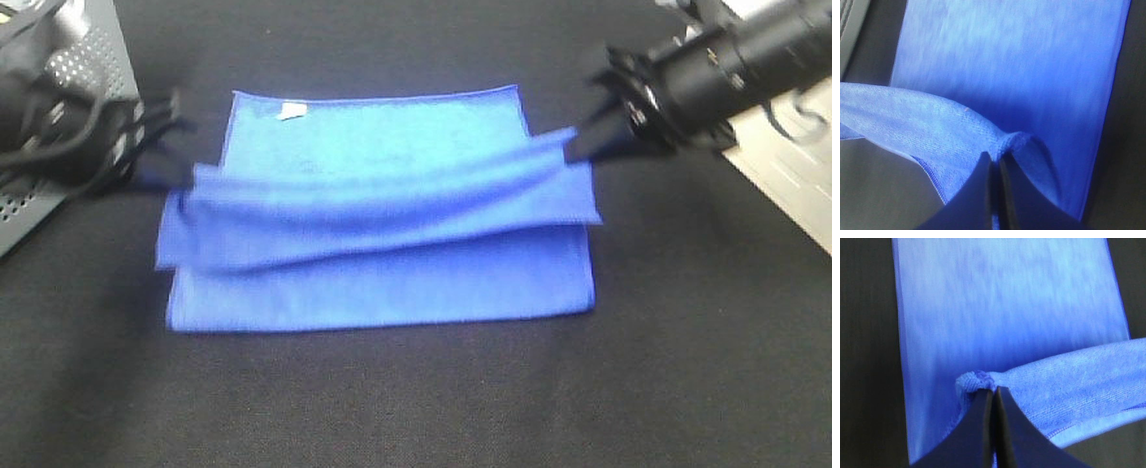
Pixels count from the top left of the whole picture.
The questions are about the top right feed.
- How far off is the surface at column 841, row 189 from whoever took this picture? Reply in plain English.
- The camera is separated from the surface at column 841, row 189 by 36.1 centimetres.
